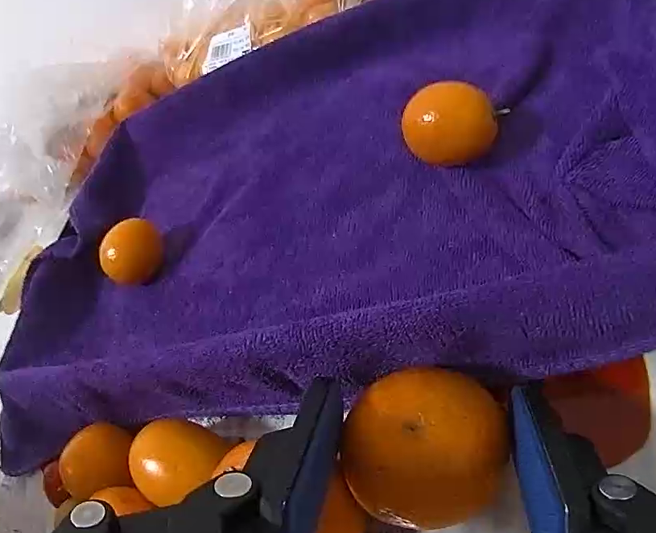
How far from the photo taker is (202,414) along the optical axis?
16.1 cm

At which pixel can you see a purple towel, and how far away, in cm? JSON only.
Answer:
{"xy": [416, 217], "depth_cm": 17.4}

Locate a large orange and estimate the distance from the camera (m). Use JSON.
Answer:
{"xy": [424, 447], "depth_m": 0.098}

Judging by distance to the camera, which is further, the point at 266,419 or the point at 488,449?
the point at 266,419

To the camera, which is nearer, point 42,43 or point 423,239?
point 423,239

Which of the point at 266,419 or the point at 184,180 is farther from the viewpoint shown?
the point at 184,180

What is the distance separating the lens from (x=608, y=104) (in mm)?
155

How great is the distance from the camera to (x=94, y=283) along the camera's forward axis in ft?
0.888

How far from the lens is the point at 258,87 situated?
286 mm

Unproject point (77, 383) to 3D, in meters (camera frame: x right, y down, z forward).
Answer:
(-0.101, 0.045, 0.176)

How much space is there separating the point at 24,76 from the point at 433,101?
36.0 cm

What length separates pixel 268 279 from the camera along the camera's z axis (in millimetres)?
196

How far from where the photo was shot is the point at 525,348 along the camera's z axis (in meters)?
0.109

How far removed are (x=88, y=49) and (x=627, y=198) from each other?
1.788 feet

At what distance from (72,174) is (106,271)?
0.194m

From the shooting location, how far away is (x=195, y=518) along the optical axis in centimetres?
7.2

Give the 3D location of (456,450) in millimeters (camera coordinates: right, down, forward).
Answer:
(26, 39, 96)

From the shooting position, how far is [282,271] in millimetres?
195

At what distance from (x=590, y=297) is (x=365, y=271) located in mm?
88
